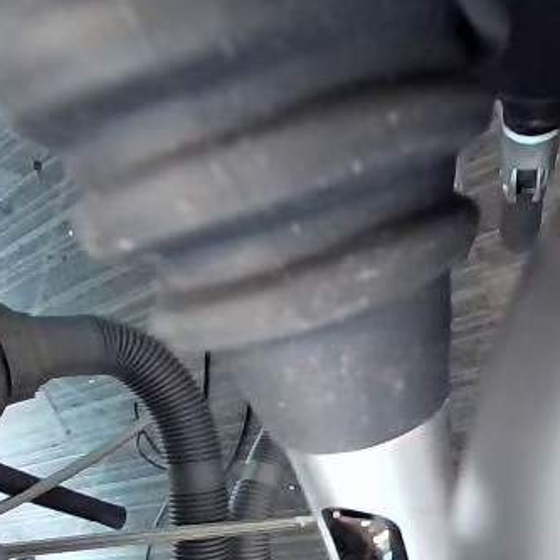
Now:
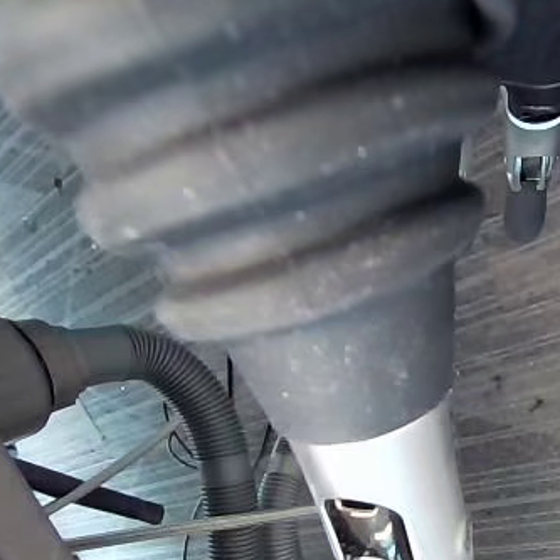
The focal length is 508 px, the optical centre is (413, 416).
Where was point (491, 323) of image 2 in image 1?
[481, 338]
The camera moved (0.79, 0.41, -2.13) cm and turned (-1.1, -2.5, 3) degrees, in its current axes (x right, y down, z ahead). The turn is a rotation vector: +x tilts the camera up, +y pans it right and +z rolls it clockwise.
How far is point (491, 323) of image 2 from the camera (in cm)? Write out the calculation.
In image 1: (481, 338)
Lens distortion: small
With the camera's turn undone = (481, 338) rotated by (1.1, 2.5, -3) degrees = (499, 323)
Shift in x = 499 - 491 = 8 px, too small to triangulate
Depth by eye: about 67.5 cm
